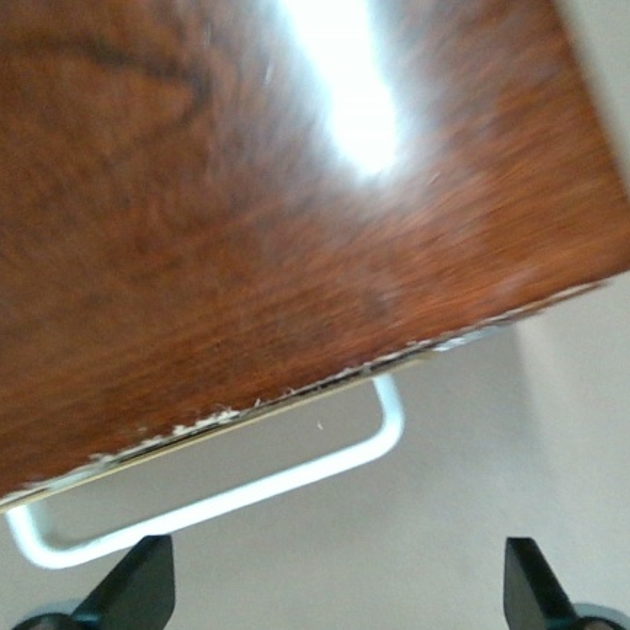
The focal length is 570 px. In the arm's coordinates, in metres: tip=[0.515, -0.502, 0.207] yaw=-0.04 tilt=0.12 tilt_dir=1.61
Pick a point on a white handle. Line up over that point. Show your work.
White handle: at (44, 552)
Spot straight below the gripper: (340, 557)
Error right in the image ≈ -0.124 m
Error up in the image ≈ -0.013 m
Image right, in the arm's axes = (cos(yaw), sin(yaw)) = (cos(-0.04), sin(-0.04)) = (0.999, -0.040)
Image up, in the arm's axes = (-sin(yaw), cos(yaw)) = (0.040, 0.999)
Move = error right · image right + error up · image up = -0.124 · (0.999, -0.040) + (-0.013) · (0.040, 0.999) = (-0.124, -0.008) m
Target = tip + move = (0.515, -0.502) + (-0.124, -0.008) = (0.391, -0.510) m
Length of the move = √((-0.124)² + (-0.008)²) = 0.124 m
Lined up to begin with (within 0.02 m)? 0.124 ≥ 0.02, so no
